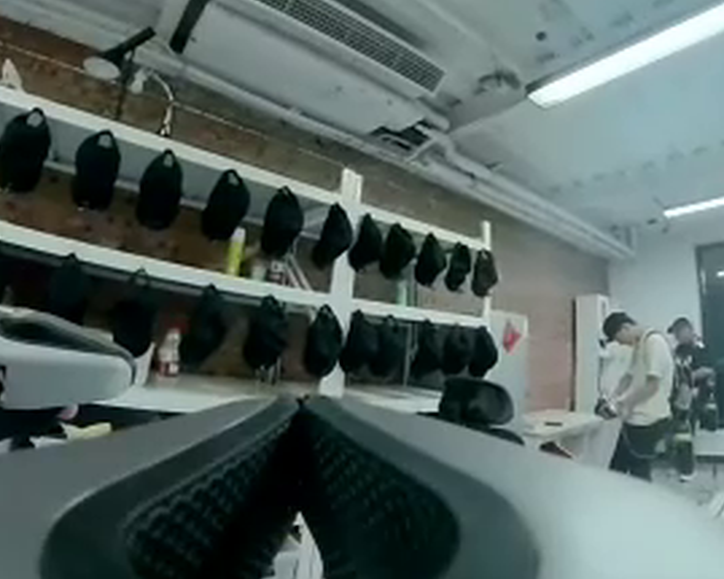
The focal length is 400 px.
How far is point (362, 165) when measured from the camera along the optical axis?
2.583 metres

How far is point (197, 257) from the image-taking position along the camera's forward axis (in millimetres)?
1856

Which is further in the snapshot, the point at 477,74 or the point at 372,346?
the point at 477,74

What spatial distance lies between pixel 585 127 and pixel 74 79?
10.800 feet

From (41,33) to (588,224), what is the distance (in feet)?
14.756

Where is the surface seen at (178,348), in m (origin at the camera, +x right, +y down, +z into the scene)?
(-0.602, 0.216, 1.294)

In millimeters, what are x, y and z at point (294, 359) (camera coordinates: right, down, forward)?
(-346, 373, 2145)

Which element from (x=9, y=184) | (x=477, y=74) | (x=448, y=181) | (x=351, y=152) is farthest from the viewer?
(x=448, y=181)

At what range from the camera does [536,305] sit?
376.0cm

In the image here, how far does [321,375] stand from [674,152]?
3290 millimetres

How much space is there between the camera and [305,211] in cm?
167.3

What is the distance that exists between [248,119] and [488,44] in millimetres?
1355

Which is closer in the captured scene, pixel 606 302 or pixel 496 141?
pixel 496 141

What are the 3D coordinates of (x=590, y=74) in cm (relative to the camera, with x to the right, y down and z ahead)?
(105.2, -89.9, 154.7)

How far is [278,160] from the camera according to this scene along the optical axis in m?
2.208

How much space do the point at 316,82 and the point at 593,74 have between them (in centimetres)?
134.3

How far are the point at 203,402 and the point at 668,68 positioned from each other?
9.538 ft

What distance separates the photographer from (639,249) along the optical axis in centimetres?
441.6

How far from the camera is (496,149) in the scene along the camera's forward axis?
3143 mm

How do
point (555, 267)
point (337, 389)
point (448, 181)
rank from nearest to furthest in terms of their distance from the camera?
point (337, 389), point (448, 181), point (555, 267)

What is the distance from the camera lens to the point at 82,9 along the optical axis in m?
1.393

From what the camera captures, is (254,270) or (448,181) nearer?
(254,270)

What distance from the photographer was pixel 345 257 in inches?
66.25
